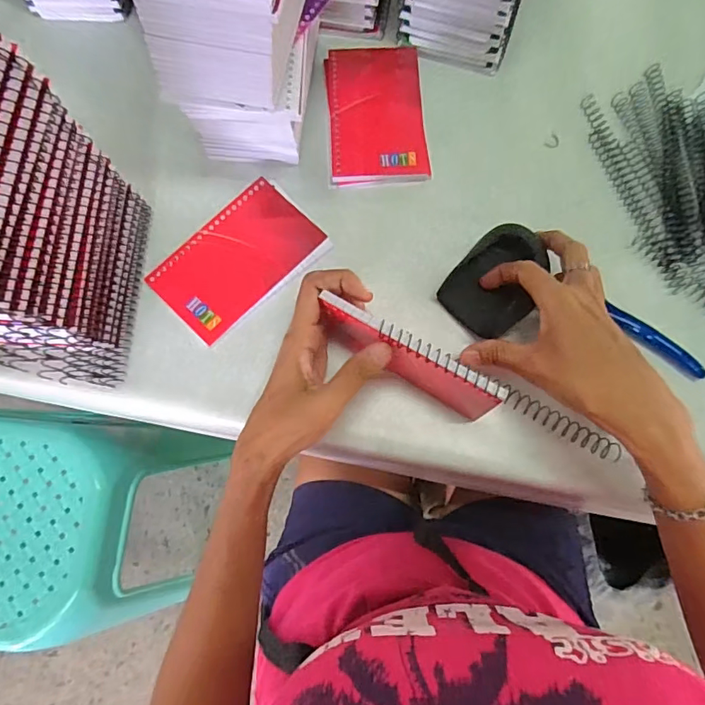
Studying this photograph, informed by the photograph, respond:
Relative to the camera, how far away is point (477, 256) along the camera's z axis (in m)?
0.384

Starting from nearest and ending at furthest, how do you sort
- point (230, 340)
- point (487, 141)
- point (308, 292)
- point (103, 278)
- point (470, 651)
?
point (470, 651)
point (308, 292)
point (103, 278)
point (230, 340)
point (487, 141)

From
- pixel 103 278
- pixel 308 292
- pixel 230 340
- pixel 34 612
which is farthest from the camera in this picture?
pixel 34 612

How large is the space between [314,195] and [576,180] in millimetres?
222

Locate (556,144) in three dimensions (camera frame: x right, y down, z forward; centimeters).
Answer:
(17.7, -18.0, 42.6)

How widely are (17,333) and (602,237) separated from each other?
1.383 ft

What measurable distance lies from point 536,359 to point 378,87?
0.909ft

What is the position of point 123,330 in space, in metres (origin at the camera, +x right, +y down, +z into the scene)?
(-0.178, -0.017, 0.382)

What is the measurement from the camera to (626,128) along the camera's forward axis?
16.59 inches

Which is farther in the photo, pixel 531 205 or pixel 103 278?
pixel 531 205

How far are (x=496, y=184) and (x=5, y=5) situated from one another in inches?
18.36

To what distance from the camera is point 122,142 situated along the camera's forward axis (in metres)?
0.418

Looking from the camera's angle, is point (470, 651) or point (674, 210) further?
point (674, 210)

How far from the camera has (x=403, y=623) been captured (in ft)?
0.910

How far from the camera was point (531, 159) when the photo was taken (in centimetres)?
42.5

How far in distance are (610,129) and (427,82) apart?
0.162 metres

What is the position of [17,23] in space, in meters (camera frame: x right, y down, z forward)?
(-0.298, -0.292, 0.436)

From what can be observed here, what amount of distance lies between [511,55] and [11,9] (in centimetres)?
45.1

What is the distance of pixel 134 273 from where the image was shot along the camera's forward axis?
39.2 cm

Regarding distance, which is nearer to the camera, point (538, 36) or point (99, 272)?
point (99, 272)

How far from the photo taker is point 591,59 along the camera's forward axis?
17.29 inches

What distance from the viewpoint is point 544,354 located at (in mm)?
321

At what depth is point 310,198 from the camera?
0.411m
